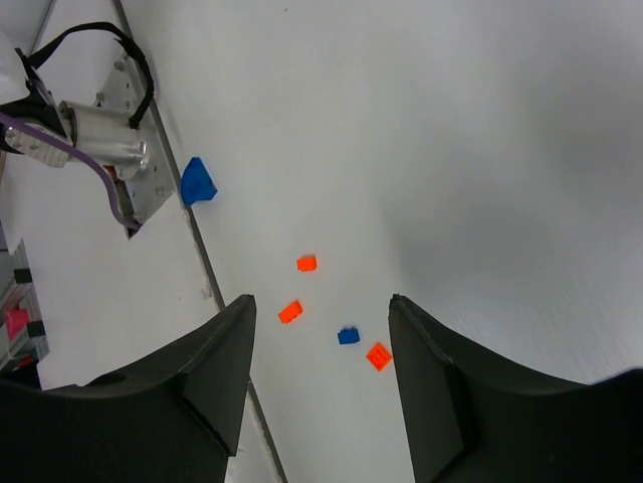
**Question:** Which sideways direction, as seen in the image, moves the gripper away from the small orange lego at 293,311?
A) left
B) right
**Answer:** B) right

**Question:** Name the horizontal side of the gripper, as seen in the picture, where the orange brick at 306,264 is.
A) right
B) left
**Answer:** B) left

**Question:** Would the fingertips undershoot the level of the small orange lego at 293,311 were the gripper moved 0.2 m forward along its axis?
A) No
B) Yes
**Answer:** A) No

